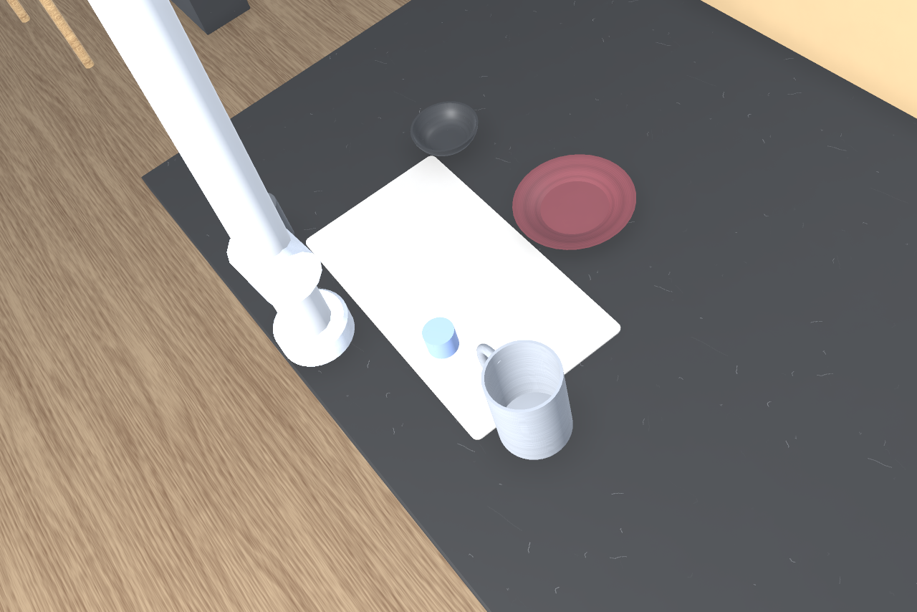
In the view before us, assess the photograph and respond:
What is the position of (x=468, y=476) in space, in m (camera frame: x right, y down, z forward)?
(0.011, 0.174, 0.914)

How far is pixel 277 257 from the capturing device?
2.909 feet

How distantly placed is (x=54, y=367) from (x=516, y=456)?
4.557 ft

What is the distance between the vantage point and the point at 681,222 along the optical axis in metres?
1.04

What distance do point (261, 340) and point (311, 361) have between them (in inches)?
35.59

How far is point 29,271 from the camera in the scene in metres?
2.12

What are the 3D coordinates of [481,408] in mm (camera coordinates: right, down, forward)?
(25, 108, 953)

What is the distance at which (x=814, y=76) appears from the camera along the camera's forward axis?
112.5 centimetres

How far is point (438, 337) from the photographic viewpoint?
977mm

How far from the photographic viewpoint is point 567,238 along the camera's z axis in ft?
3.42

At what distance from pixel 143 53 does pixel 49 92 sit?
2066mm

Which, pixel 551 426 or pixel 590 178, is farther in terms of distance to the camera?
pixel 590 178

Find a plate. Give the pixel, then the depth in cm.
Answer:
(574,202), 107.8 cm

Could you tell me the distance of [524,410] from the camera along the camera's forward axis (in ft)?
2.70

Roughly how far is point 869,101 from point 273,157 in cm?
76.5

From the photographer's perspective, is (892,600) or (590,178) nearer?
(892,600)

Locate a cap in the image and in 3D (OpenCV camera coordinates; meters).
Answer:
(440,337), at (-0.019, 0.035, 0.976)

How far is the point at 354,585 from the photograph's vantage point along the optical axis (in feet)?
5.09

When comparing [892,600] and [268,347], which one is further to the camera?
[268,347]
